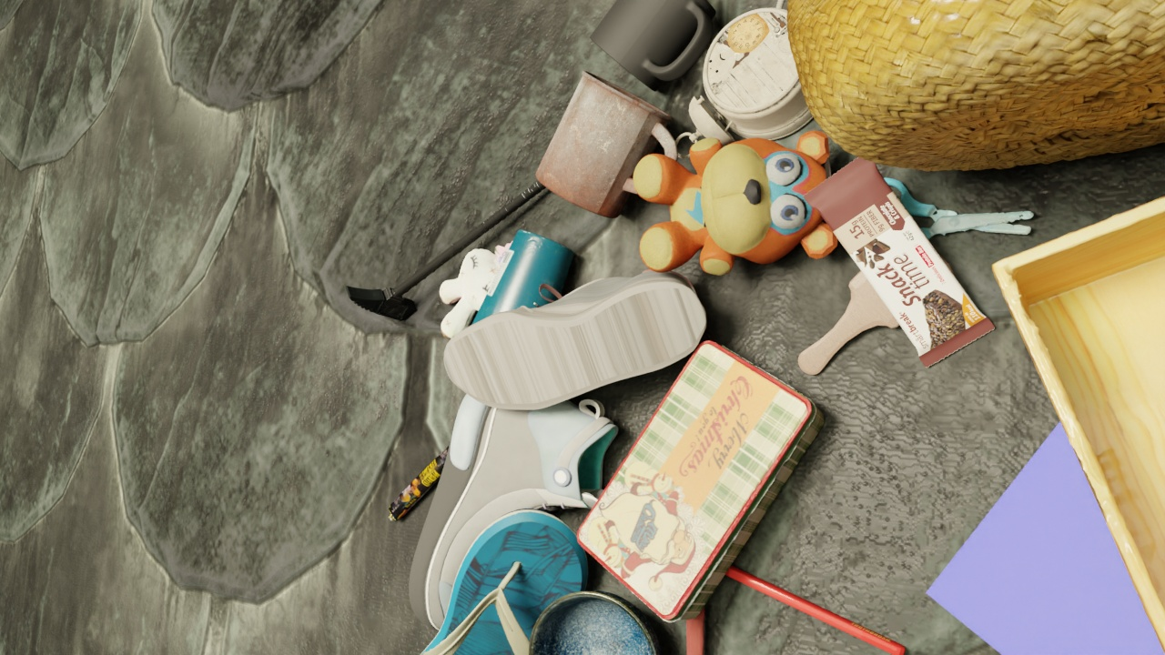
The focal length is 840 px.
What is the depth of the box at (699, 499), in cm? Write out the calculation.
Edge pixels: (768, 373), (628, 588)
Actual span parallel to the image plane ≈ 20.7 cm
Span in pixels = √((768 - 628)² + (588 - 373)²) = 257 px
Depth = focal length · actual span / span in pixels = 840 · 20.7 / 257 = 67.7 cm
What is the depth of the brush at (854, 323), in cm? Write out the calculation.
Edge pixels: (798, 364), (884, 303)
Actual span parallel to the image plane ≈ 8.2 cm
Span in pixels = √((884 - 798)² + (364 - 303)²) = 105 px
Depth = focal length · actual span / span in pixels = 840 · 8.2 / 105 = 65.6 cm
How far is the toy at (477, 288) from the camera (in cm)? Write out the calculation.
Edge pixels: (509, 243), (443, 336)
Actual span parallel to the image plane ≈ 11.8 cm
Span in pixels = √((509 - 443)² + (336 - 243)²) = 114 px
Depth = focal length · actual span / span in pixels = 840 · 11.8 / 114 = 86.9 cm
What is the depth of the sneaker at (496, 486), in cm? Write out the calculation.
Edge pixels: (501, 409), (435, 628)
Actual span parallel to the image plane ≈ 21.2 cm
Span in pixels = √((501 - 435)² + (628 - 409)²) = 229 px
Depth = focal length · actual span / span in pixels = 840 · 21.2 / 229 = 77.8 cm
